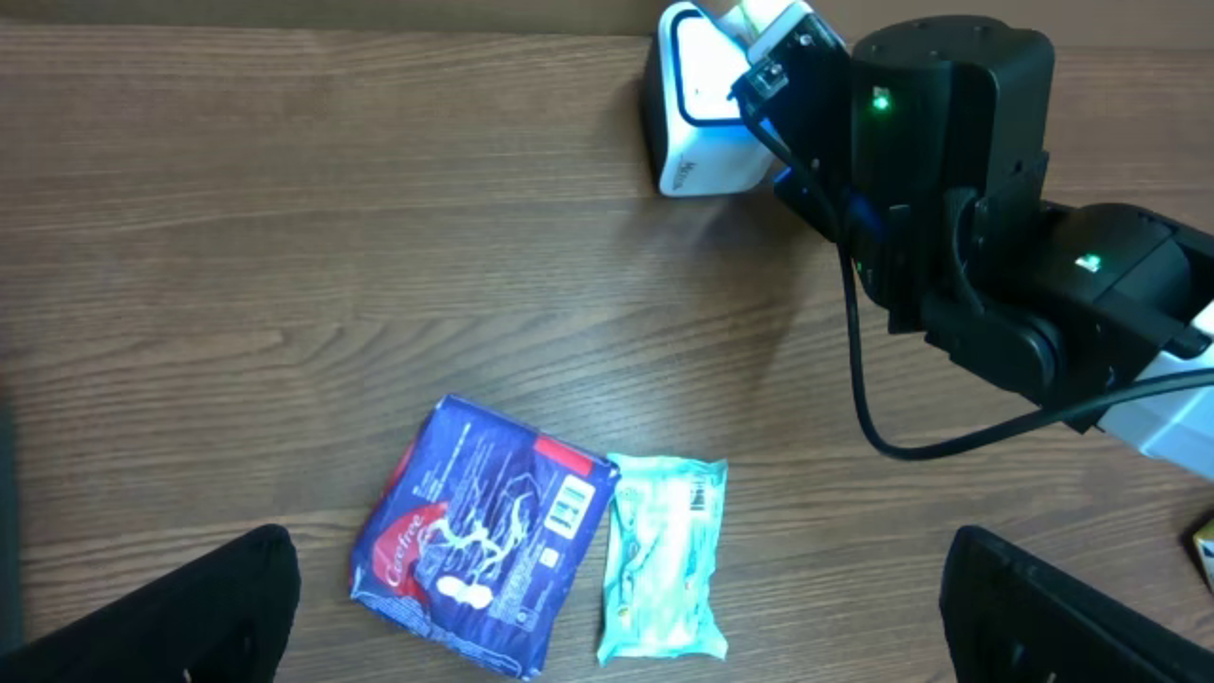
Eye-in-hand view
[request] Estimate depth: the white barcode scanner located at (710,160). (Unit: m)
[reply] ~0.462 m
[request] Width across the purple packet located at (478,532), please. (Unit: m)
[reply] ~0.117 m
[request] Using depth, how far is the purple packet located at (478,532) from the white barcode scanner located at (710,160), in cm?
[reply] ~30.8 cm
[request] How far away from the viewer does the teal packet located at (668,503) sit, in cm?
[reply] ~40.1 cm
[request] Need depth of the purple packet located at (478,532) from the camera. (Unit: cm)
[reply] ~34.2 cm
